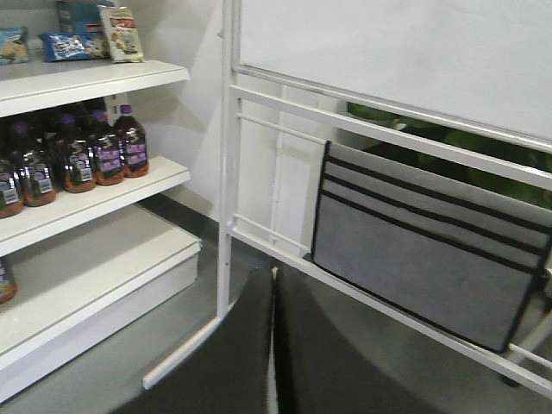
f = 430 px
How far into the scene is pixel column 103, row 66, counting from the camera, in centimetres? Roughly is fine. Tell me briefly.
Around 114 cm.

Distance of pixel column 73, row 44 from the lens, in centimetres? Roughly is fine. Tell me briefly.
116 cm or so.

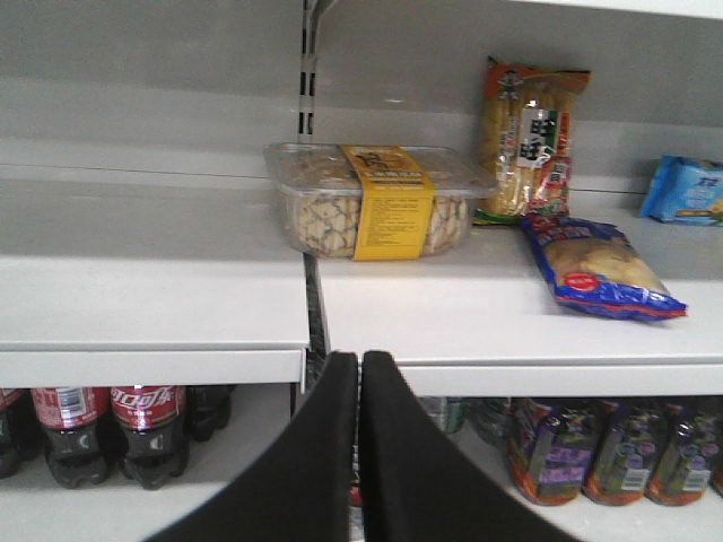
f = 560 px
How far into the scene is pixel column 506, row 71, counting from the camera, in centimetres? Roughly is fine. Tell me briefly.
Around 69 cm.

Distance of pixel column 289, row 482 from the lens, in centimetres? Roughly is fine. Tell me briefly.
7 cm or so.

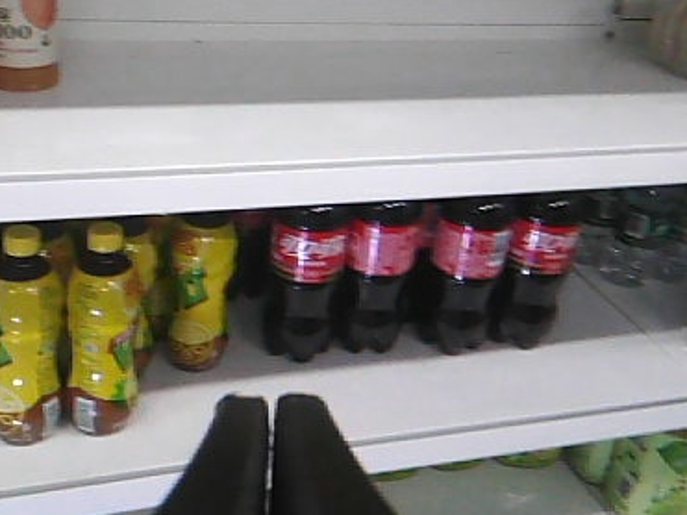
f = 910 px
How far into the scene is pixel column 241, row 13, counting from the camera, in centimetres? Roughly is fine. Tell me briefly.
Around 98 cm.

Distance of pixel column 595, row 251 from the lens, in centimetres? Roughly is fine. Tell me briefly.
124 cm or so.

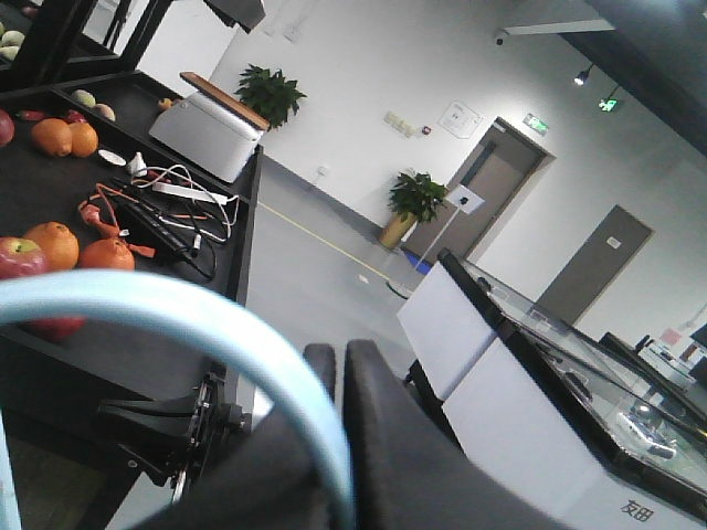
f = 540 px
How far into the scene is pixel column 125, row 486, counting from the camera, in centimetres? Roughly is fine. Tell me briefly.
Around 84 cm.

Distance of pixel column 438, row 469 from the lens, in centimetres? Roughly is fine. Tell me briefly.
7 cm or so.

